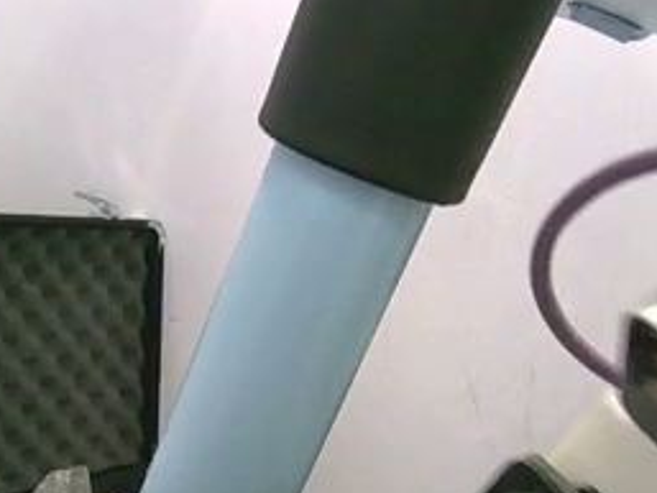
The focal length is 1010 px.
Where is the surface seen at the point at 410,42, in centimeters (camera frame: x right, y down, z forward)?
(0.8, -2.0, 10.5)

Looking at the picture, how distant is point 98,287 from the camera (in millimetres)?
741

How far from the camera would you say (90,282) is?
735 mm

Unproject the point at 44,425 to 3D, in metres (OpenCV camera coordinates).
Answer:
(-0.206, 0.129, 0.701)

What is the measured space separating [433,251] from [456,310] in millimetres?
49

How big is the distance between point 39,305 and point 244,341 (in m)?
0.612

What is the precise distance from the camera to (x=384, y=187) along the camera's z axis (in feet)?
0.359

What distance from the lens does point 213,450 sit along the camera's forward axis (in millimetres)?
117

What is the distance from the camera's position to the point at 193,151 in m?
0.780

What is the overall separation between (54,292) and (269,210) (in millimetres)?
623

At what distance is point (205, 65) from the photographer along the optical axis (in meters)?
0.767

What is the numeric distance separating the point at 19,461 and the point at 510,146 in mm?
416

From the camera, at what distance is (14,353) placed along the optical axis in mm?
674

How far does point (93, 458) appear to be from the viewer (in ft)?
2.440

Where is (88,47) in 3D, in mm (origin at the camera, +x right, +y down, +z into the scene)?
(-184, -151, 774)

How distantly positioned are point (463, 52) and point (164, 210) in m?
0.700

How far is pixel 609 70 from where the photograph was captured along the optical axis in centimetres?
73.4
